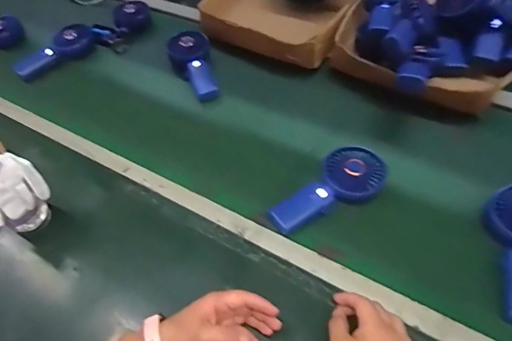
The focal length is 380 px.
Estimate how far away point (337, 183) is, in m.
0.547
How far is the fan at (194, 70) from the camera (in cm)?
78.5
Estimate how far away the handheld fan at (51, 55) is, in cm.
84.5
